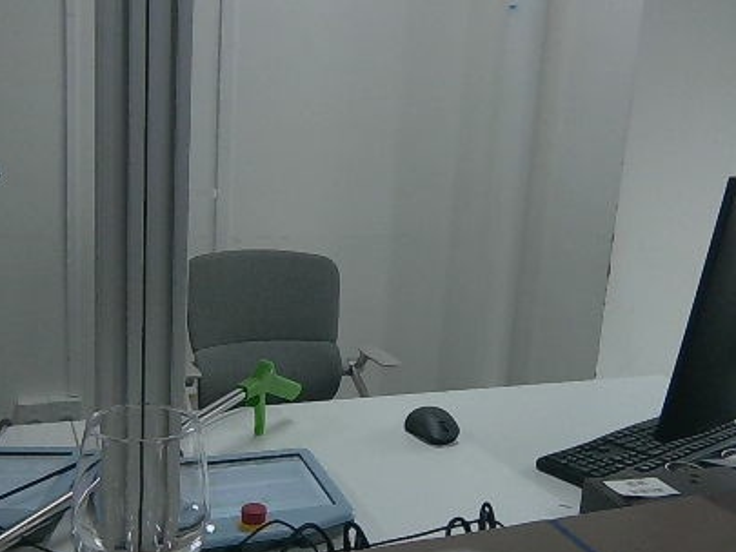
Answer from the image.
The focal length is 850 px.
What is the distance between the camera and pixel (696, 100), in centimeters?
255.3 centimeters
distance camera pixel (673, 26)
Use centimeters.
245.5 centimeters
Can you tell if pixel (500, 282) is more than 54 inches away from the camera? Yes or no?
Yes
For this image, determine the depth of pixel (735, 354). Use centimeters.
104.5 centimeters
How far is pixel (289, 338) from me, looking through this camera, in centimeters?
239.9 centimeters
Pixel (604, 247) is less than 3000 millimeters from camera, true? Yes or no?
Yes
